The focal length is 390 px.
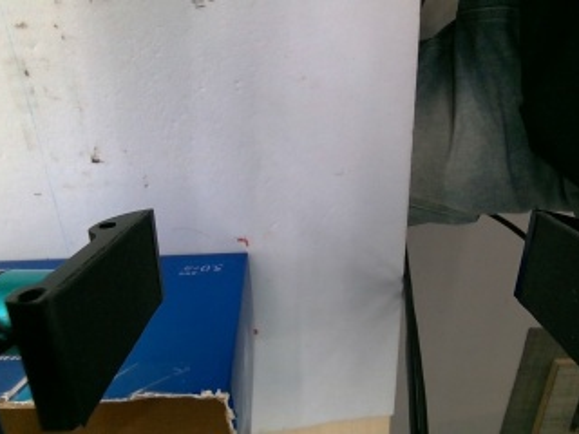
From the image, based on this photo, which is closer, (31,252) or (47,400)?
(47,400)

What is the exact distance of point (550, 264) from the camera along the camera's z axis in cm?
8.7

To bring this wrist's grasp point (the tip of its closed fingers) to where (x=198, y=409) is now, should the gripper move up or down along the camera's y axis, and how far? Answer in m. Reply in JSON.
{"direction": "down", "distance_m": 0.092}

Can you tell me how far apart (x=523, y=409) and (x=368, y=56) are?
1.460 meters

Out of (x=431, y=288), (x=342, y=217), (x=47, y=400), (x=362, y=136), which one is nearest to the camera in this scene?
(x=47, y=400)

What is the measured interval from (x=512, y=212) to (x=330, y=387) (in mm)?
290

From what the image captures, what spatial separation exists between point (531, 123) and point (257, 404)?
1.292 feet

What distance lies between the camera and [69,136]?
31.3 centimetres

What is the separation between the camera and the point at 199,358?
0.741 feet

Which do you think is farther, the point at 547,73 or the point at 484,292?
the point at 484,292

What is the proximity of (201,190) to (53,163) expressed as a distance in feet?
0.387

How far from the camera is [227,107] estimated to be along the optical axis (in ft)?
1.015

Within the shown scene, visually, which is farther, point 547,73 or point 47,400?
point 547,73

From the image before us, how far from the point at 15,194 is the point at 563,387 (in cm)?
155.7

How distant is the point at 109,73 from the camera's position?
0.976 ft

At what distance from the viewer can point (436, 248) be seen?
104.2 centimetres

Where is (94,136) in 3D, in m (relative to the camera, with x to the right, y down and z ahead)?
(-0.153, -0.063, 0.313)

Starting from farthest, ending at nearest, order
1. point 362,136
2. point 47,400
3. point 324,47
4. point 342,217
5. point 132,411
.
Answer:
1. point 342,217
2. point 362,136
3. point 324,47
4. point 132,411
5. point 47,400

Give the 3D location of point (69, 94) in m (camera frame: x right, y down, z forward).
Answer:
(-0.166, -0.093, 0.302)

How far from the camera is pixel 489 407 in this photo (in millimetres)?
1278

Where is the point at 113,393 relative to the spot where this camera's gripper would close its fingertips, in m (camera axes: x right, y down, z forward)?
(-0.103, 0.082, 0.089)

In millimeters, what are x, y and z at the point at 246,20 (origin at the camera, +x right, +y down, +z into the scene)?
(-31, -144, 289)

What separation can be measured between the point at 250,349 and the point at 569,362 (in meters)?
1.317

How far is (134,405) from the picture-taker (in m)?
0.204

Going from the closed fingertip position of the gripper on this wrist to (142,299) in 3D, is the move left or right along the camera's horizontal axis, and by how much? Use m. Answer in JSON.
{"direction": "left", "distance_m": 0.049}

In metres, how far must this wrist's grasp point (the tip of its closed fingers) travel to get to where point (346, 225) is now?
0.237

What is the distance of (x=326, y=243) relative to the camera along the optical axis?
1.156 ft
